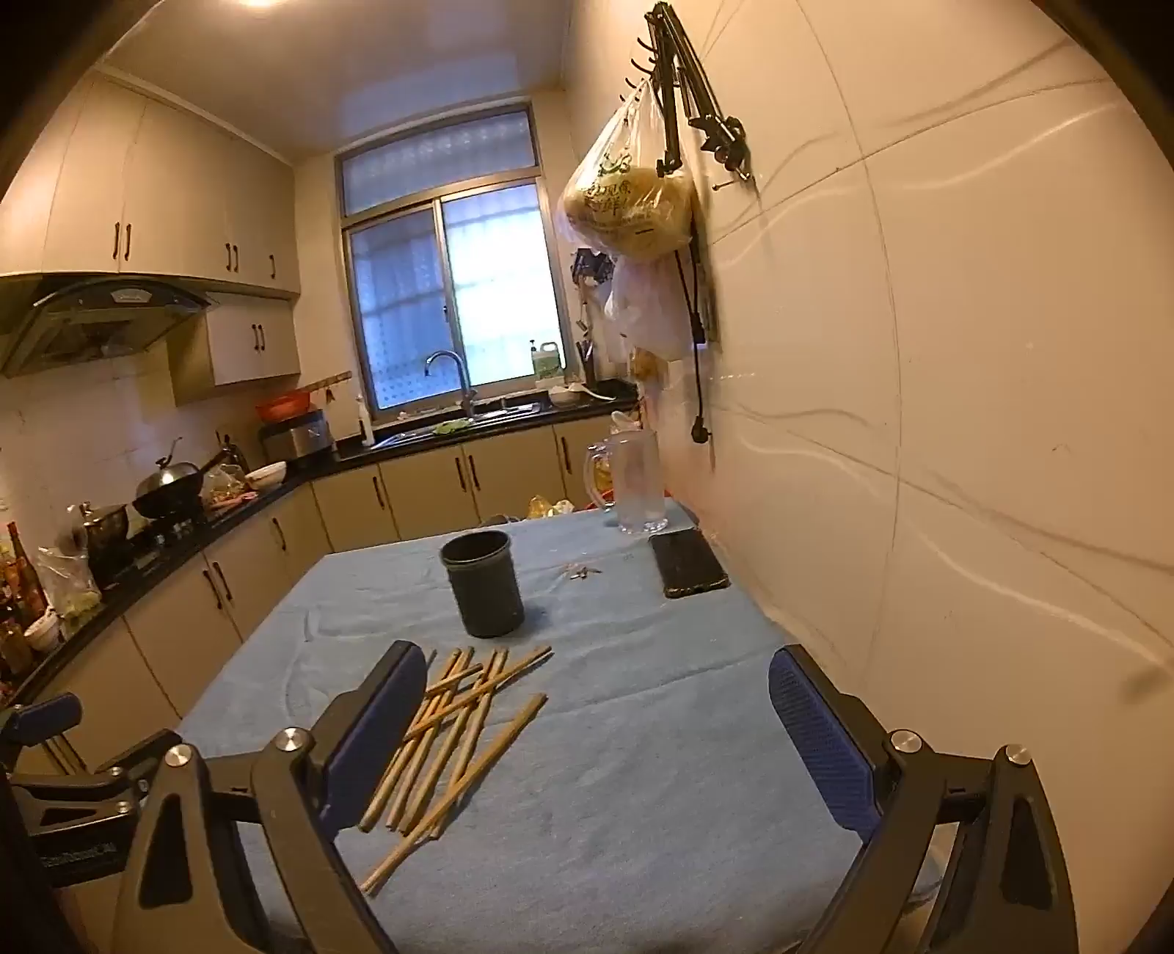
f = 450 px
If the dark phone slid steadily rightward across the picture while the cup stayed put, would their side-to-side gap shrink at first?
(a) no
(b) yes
(a) no
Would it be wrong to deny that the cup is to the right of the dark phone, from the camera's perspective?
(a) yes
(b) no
(b) no
